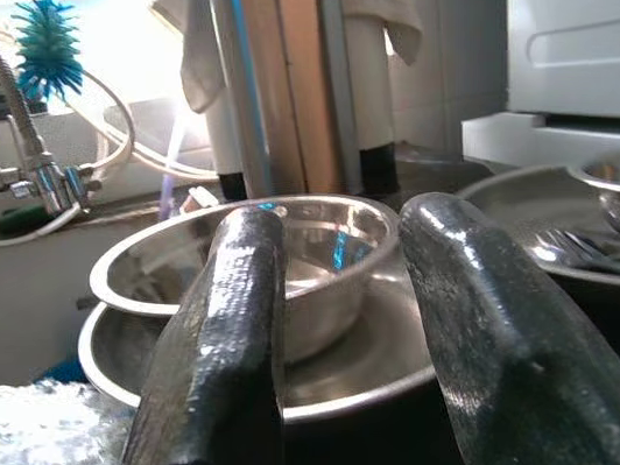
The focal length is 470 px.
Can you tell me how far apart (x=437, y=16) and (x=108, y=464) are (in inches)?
24.86

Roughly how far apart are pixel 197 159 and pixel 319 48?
262 mm

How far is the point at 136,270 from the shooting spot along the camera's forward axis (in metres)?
0.231

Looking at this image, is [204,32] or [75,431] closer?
[75,431]

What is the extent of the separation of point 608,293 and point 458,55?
1.752 feet

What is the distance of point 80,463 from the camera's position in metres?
0.147

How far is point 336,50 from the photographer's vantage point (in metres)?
0.372

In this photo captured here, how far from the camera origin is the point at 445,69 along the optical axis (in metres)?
0.633

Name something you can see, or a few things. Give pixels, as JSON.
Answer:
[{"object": "steel bowl", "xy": [337, 265]}]

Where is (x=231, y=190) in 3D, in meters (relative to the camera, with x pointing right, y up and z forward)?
(-0.084, 0.044, 0.488)

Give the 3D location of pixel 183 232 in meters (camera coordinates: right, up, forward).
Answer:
(-0.071, 0.000, 0.256)

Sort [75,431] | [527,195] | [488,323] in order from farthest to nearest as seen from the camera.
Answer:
[527,195] > [75,431] > [488,323]

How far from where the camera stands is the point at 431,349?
3.49 inches

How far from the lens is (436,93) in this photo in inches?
25.16

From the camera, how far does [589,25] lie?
40.6cm

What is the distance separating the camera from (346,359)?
7.66 inches

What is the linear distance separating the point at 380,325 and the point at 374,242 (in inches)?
1.46
